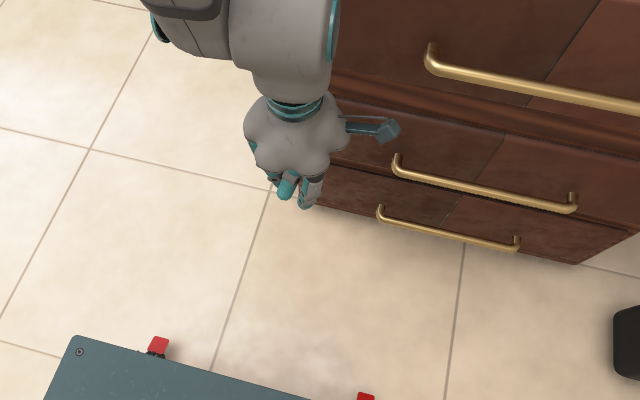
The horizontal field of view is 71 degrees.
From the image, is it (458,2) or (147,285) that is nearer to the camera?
(458,2)

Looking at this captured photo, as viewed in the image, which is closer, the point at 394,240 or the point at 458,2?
the point at 458,2

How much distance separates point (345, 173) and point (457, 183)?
22.8 centimetres

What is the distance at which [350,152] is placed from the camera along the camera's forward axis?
744 millimetres

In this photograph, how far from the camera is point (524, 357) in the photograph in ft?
2.930

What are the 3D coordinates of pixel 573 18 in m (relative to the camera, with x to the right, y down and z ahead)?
(0.241, -0.172, 0.428)

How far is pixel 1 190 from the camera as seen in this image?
40.78 inches

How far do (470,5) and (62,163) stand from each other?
98.4 centimetres

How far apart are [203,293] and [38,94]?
691 mm

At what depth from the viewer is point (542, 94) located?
0.459 m

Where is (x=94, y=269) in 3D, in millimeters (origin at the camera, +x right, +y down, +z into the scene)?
(-480, 148, 961)

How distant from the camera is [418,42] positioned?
503 mm

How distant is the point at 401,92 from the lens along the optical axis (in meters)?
0.598

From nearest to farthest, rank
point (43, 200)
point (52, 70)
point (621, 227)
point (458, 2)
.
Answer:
1. point (458, 2)
2. point (621, 227)
3. point (43, 200)
4. point (52, 70)

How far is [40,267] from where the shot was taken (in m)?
0.963

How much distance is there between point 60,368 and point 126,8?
3.382 feet

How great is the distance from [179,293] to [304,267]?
26.6cm

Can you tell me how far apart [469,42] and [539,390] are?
70.9 cm

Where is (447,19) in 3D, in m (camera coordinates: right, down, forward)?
(0.132, -0.186, 0.465)

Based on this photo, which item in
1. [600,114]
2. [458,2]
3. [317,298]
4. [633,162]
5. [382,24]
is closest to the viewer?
[458,2]

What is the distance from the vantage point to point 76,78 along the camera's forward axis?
3.826 ft

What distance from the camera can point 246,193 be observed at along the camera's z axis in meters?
1.036

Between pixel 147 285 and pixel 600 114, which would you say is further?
pixel 147 285
